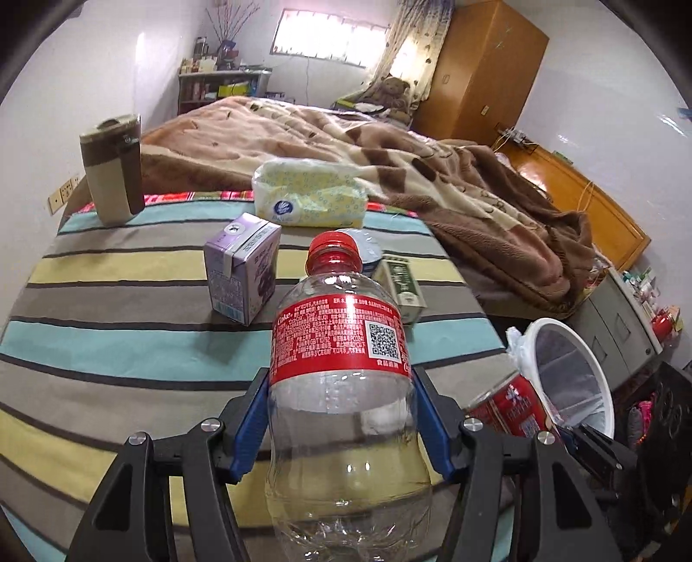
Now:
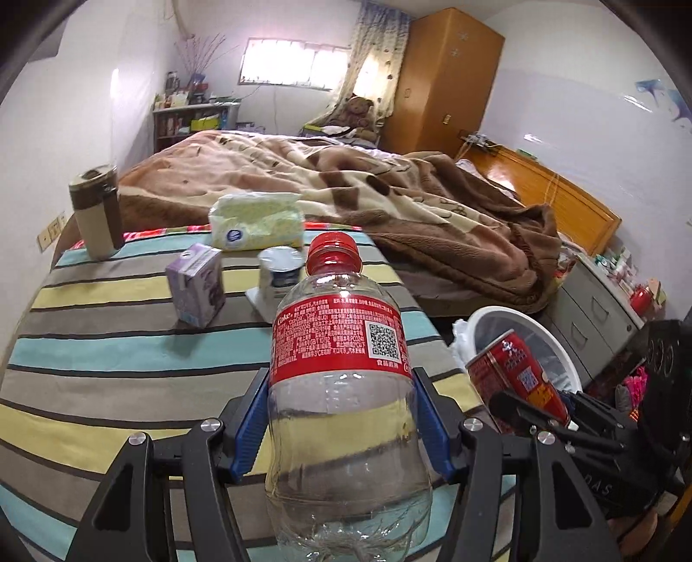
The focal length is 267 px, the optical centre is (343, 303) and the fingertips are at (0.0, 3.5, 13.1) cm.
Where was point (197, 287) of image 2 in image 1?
[248, 274]
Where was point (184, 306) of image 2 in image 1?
[226, 296]
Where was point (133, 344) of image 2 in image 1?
[150, 342]
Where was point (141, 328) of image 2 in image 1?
[162, 319]
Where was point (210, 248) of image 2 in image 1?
[265, 222]
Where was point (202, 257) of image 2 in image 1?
[257, 233]
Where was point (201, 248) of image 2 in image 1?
[254, 222]
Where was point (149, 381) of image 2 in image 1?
[175, 395]
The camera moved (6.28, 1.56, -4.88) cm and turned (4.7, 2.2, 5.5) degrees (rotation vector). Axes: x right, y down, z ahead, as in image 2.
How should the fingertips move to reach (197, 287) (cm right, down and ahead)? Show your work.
Same point in image 1: (248, 274)
Lens distortion: too large to triangulate
Depth by eye ≈ 21.7 cm
Right of the camera ≈ -13.4 cm
Down from the camera ≈ -1.4 cm
Offset = (right, down, depth) − fingertips = (-13.4, -1.4, 21.7) − (0.0, 3.5, 13.1) = (-13.4, -4.9, 8.6) cm
Between the fingers? no
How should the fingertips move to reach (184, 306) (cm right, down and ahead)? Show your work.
Same point in image 1: (226, 296)
Lens distortion: too large to triangulate
Depth by eye ≈ 23.2 cm
Right of the camera ≈ -15.8 cm
Down from the camera ≈ 0.4 cm
Offset = (right, down, depth) − fingertips = (-15.8, 0.4, 23.2) − (0.0, 3.5, 13.1) = (-15.8, -3.1, 10.1) cm
Between the fingers? no
